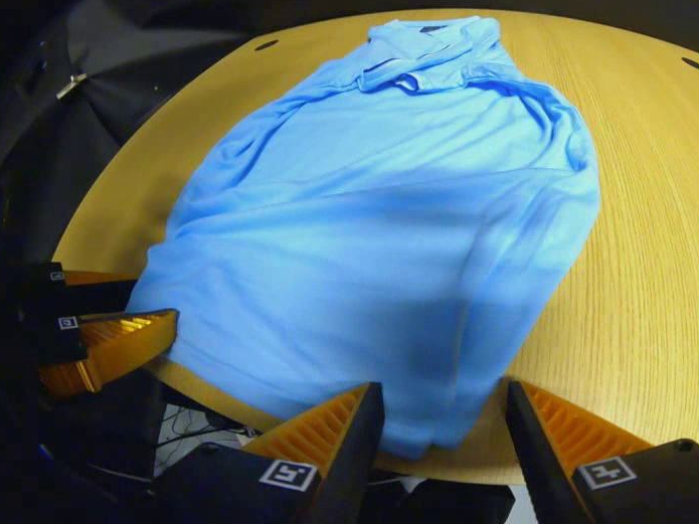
The real-world distance between point column 375, row 86 and point column 551, row 30 is approximately 38 cm.
Point column 506, row 329 and point column 264, row 397 are 13 cm apart.
The camera sees point column 375, row 86 at a depth of 26 cm.
